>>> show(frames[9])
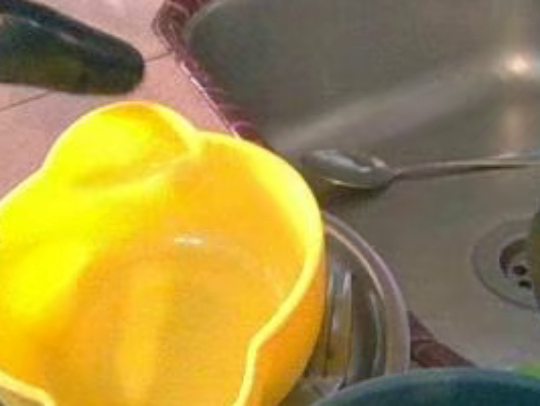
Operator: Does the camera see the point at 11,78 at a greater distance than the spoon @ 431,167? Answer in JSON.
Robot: {"result": false}
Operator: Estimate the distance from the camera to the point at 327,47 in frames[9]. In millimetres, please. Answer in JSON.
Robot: {"result_mm": 592}
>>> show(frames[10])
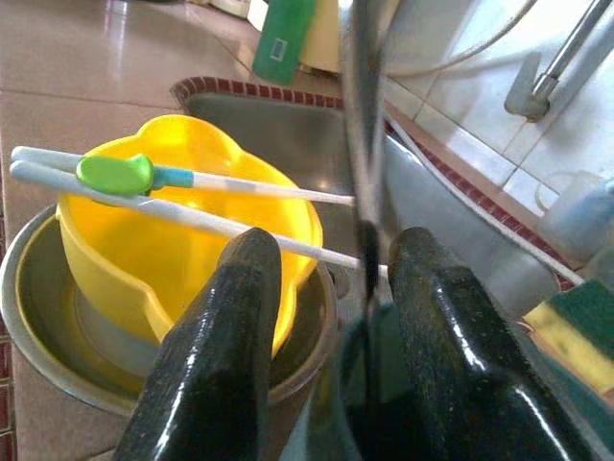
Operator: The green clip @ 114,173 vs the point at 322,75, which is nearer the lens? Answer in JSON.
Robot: {"result": "green clip @ 114,173"}
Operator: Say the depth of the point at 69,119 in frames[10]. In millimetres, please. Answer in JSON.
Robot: {"result_mm": 300}
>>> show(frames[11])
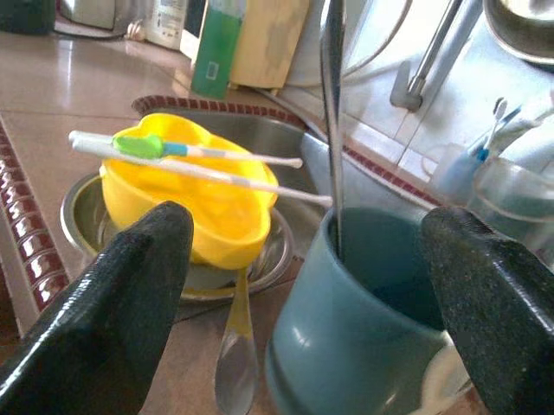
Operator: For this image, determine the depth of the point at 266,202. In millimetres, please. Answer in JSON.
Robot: {"result_mm": 221}
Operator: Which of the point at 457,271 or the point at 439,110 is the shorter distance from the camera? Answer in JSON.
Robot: {"result": "point at 457,271"}
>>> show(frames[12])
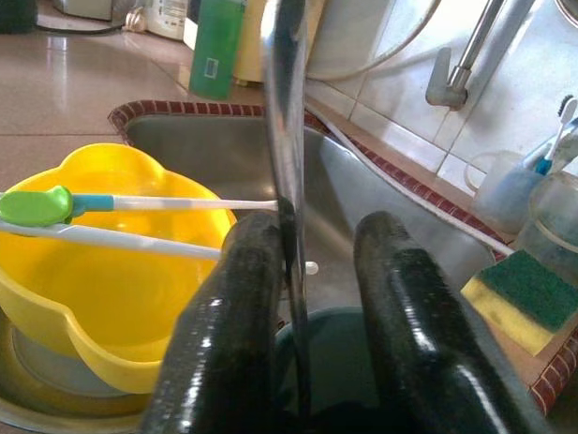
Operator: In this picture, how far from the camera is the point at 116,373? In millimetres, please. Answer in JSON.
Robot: {"result_mm": 129}
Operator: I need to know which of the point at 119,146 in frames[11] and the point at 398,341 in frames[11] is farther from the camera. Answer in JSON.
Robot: {"result": "point at 119,146 in frames[11]"}
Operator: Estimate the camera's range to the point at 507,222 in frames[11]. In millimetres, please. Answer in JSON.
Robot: {"result_mm": 419}
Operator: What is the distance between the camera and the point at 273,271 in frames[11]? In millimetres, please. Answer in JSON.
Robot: {"result_mm": 228}
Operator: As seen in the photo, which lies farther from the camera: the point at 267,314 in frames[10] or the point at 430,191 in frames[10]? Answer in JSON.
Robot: {"result": "point at 430,191 in frames[10]"}
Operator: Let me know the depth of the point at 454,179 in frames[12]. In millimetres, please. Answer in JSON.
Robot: {"result_mm": 552}
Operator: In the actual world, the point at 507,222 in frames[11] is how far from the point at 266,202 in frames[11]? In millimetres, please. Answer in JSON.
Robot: {"result_mm": 347}
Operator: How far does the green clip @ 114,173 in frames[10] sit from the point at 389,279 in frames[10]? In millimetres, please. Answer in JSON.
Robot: {"result_mm": 116}
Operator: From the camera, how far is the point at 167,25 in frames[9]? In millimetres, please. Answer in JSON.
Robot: {"result_mm": 499}
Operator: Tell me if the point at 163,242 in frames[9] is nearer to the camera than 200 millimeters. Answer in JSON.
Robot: {"result": false}
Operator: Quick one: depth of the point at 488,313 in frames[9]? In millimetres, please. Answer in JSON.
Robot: {"result_mm": 498}
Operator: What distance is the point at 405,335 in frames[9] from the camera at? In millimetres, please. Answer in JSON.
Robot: {"result_mm": 252}
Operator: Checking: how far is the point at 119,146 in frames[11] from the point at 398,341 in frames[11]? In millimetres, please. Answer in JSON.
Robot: {"result_mm": 169}
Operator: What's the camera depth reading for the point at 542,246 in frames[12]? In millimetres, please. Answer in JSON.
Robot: {"result_mm": 373}
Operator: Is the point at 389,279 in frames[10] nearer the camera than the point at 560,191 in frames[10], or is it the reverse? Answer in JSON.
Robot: {"result": "point at 389,279 in frames[10]"}
